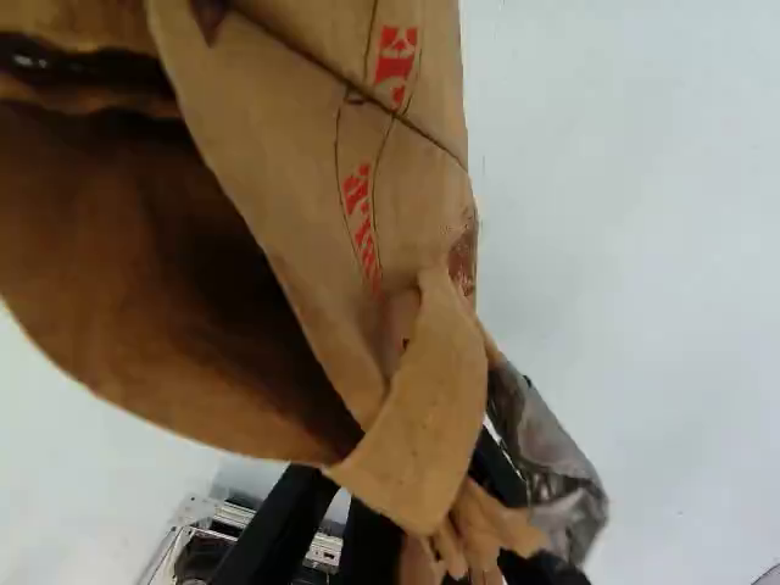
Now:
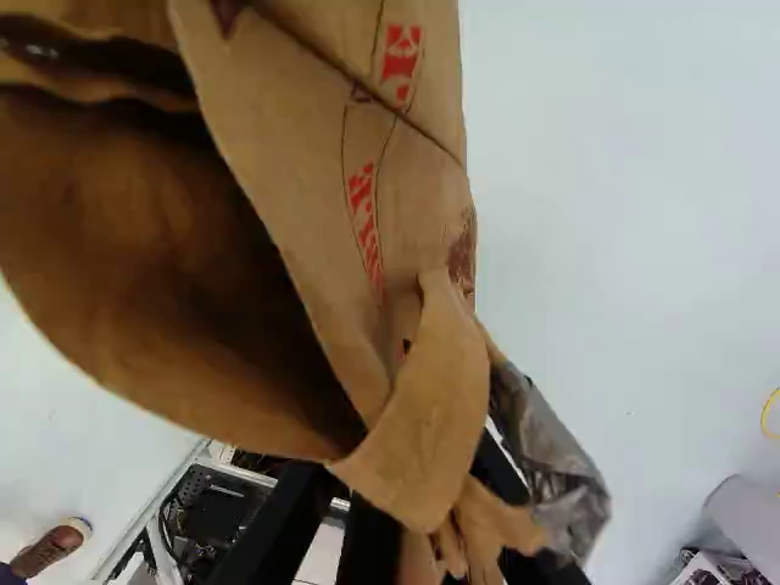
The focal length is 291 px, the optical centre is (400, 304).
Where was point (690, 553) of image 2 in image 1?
out of view
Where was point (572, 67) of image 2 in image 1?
[672, 67]
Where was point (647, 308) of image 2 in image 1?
[727, 400]
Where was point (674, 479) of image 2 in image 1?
[716, 572]
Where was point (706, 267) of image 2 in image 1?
out of view
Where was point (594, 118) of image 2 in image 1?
[696, 146]
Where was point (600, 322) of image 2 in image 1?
[665, 418]
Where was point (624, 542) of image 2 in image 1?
out of view
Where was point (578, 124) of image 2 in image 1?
[672, 155]
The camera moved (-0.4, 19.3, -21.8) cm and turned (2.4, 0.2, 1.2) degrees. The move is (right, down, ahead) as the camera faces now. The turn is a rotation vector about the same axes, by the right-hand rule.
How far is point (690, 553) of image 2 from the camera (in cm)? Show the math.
Match in image 1: out of view, so can't triangulate
Depth by eye ≈ 101.3 cm
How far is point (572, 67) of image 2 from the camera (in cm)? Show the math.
Match in image 1: (672, 67)
Lens distortion: too large to triangulate
Depth by eye ≈ 61.1 cm
